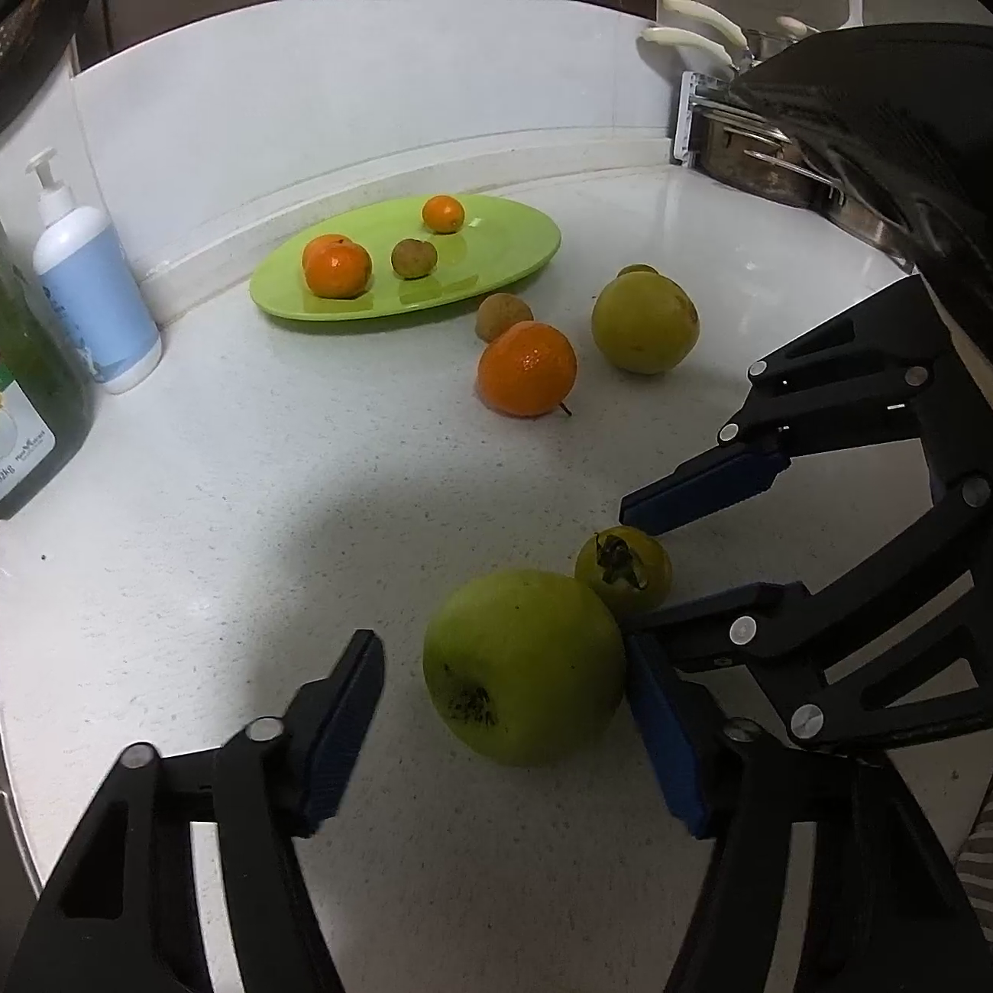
### Which is further into the scene, the white desk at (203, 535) or the big green apple?
[A] the big green apple
[B] the white desk
[B]

### Before the grasp: does the big green apple fit within a 110 mm grip aperture?
[A] Yes
[B] No
[A]

### Of the yellow-green pear and the green plate, which one is farther from the camera?
[A] the yellow-green pear
[B] the green plate
[B]

